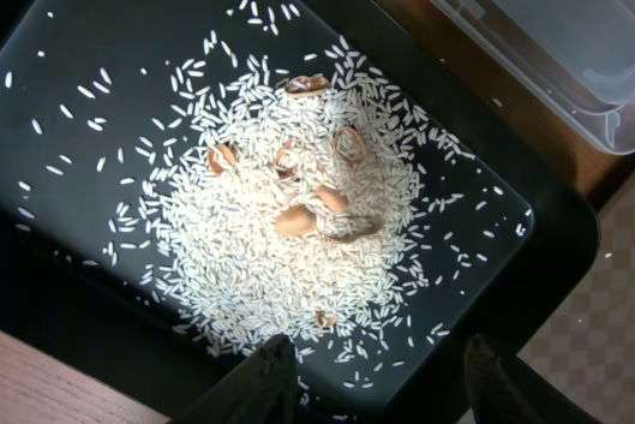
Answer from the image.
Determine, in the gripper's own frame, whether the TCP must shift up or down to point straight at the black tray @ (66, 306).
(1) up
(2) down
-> (2) down
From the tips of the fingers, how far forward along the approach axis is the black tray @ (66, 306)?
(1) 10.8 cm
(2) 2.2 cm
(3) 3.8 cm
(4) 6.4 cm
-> (4) 6.4 cm
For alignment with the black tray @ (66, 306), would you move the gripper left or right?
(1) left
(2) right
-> (1) left
